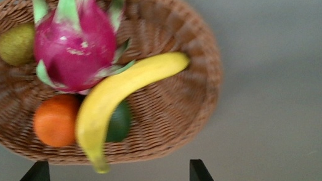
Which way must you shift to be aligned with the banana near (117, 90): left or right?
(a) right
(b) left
b

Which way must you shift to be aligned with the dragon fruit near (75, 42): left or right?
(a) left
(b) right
a

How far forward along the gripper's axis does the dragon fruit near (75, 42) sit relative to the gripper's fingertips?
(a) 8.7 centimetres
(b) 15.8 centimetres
a

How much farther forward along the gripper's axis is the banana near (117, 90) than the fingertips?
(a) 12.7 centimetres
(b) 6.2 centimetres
a

